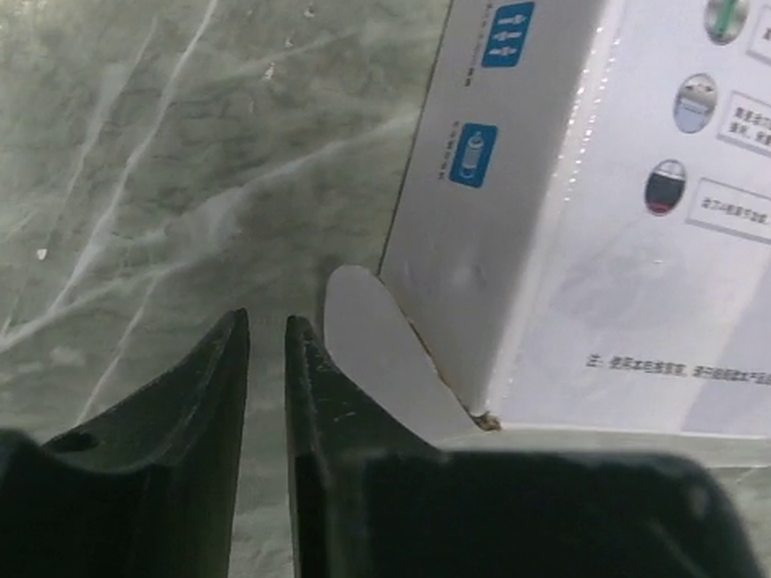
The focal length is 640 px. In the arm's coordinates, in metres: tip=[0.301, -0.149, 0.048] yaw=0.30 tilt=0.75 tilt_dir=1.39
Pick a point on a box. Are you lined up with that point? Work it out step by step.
Box: pixel (599, 264)
Where the gripper would land if lowered straight down: (223, 289)
Offset right in the picture ~ 0.072 m
Offset up in the picture ~ 0.015 m
Picture right, in the arm's axes = (cos(yaw), sin(yaw)) = (cos(0.30), sin(0.30)) = (0.955, 0.296)
Picture up, in the arm's axes = (-sin(yaw), cos(yaw)) = (-0.296, 0.955)
Move = offset right * picture right + offset up * picture up = 0.072 * (0.955, 0.296) + 0.015 * (-0.296, 0.955) = (0.064, 0.036) m
Target = tip + move = (0.301, -0.149) + (0.064, 0.036) = (0.365, -0.113) m
Distance to move = sqrt(0.064**2 + 0.036**2) = 0.073 m
Lined up (within 0.02 m)? 0.073 >= 0.02, so no
